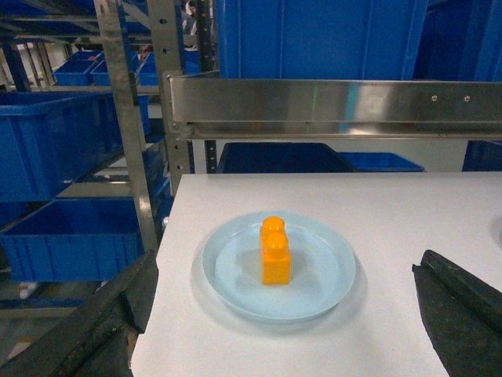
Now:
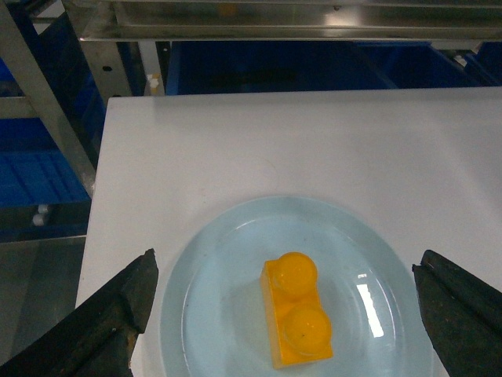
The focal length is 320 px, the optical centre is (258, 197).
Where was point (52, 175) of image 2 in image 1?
[120, 254]
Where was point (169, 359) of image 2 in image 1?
[205, 270]
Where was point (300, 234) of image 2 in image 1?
[286, 232]
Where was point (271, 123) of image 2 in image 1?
[276, 187]
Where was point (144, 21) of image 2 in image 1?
[208, 132]
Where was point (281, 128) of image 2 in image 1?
[282, 189]
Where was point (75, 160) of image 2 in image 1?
[145, 231]
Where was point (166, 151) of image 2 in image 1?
[212, 197]
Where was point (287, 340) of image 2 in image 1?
[266, 249]
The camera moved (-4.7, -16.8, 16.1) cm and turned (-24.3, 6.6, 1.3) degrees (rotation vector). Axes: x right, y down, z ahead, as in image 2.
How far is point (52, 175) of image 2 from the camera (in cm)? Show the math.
In image 1: (120, 254)
Lens distortion: small
With the camera's turn undone = (120, 254) rotated by (24.3, -6.6, -1.3) degrees = (71, 119)
Parallax in y = 119 - 175 = -56 px
Pixels from centre = 119 - 197 = -78 px
Depth = (focal length * move down - pixels from centre * move ahead) / parallax = (320 * (-16.8) - (-78) * 16.1) / (-56) = (-5376 - (-1255.8)) / (-56) = -4120.2 / (-56) = 73.6 cm
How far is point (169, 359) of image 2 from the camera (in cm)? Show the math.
In image 1: (205, 270)
Lens distortion: small
With the camera's turn undone = (205, 270) rotated by (24.3, -6.6, -1.3) degrees = (166, 134)
Parallax in y = 134 - 359 = -225 px
Pixels from centre = 134 - 197 = -63 px
Depth = (focal length * move down - pixels from centre * move ahead) / parallax = (320 * (-16.8) - (-63) * 16.1) / (-225) = (-5376 - (-1014.3)) / (-225) = -4361.7 / (-225) = 19.4 cm
